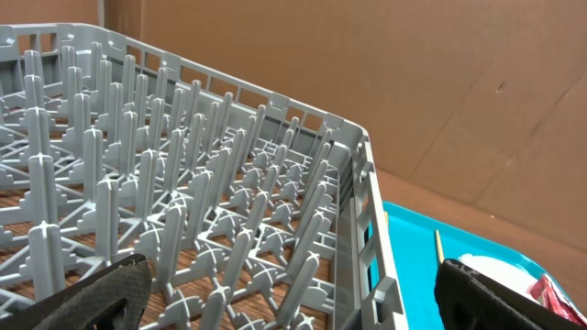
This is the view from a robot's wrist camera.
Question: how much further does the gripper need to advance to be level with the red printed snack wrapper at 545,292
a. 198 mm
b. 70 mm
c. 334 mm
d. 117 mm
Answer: a.

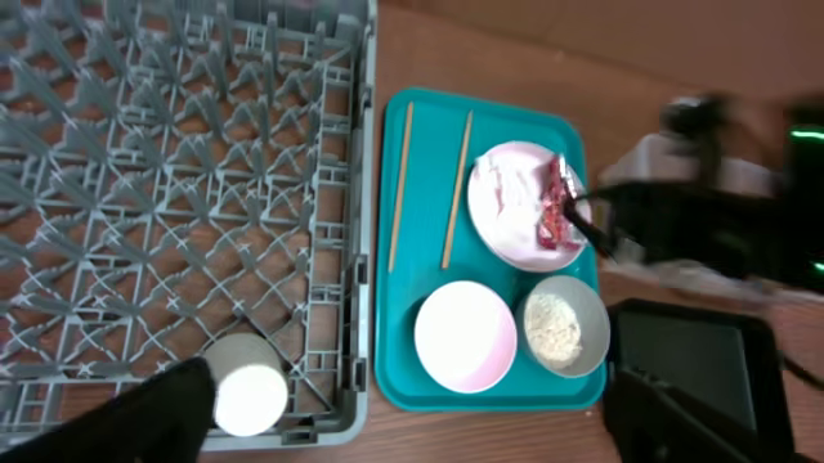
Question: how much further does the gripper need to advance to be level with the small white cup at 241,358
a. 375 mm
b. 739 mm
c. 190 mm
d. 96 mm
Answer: c.

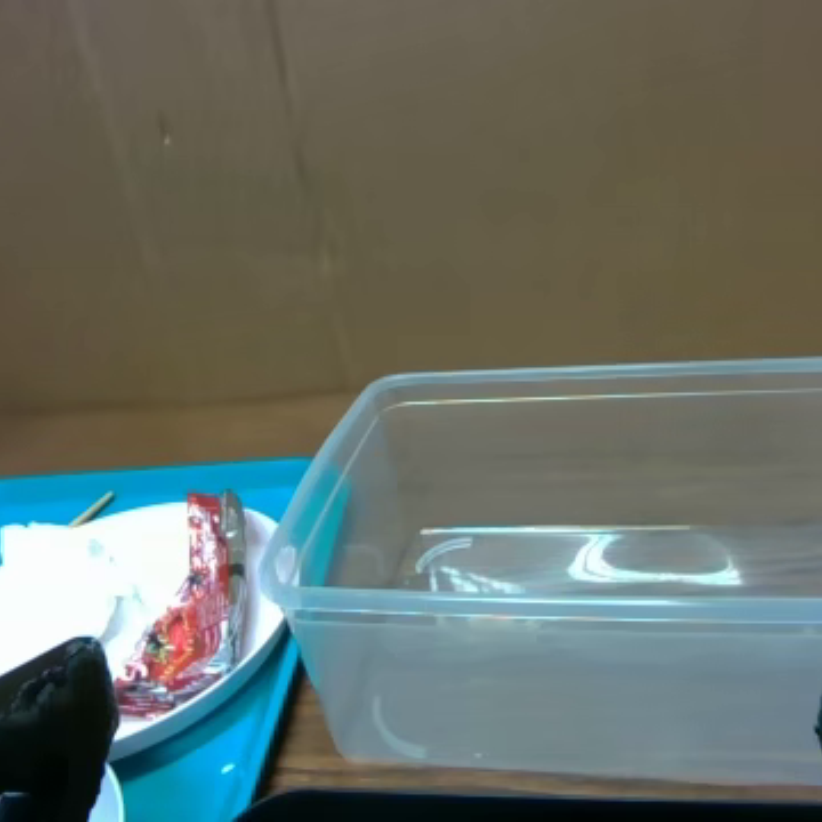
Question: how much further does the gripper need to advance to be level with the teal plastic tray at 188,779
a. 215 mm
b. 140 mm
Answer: b.

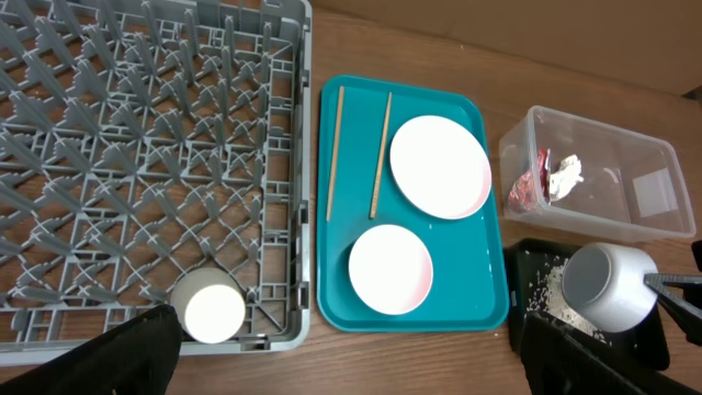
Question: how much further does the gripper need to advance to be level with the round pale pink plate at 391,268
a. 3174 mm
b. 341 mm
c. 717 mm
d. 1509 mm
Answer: b.

